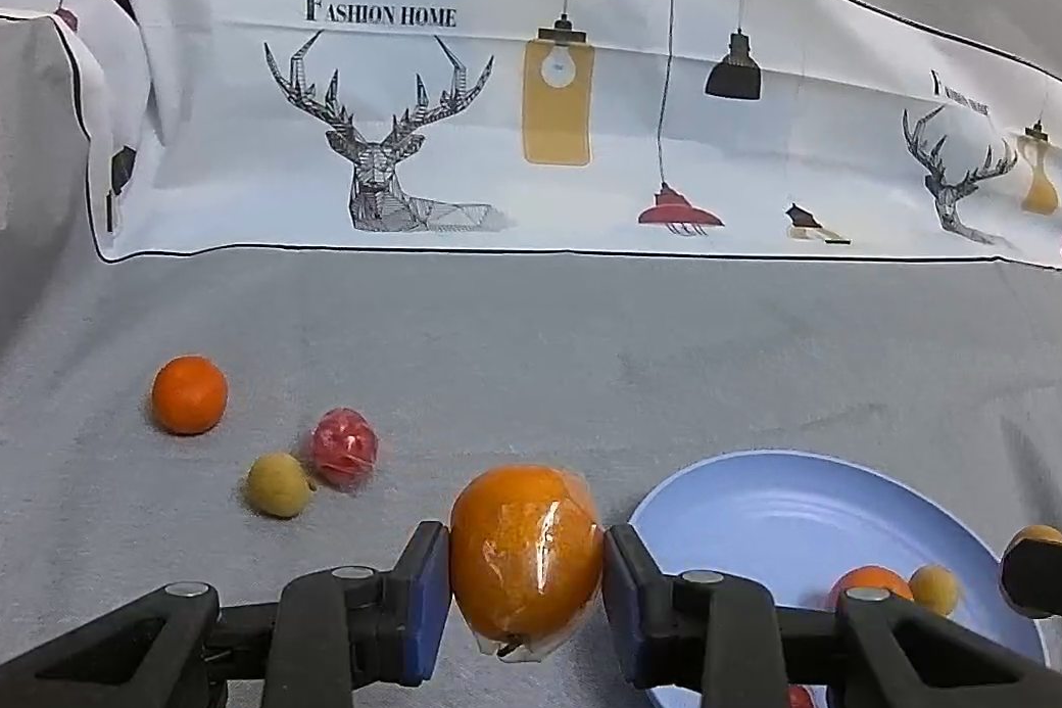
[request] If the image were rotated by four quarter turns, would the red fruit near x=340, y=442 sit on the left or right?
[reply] left
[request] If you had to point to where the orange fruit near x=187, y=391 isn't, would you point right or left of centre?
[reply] right
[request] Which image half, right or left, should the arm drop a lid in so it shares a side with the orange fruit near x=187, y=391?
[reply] left
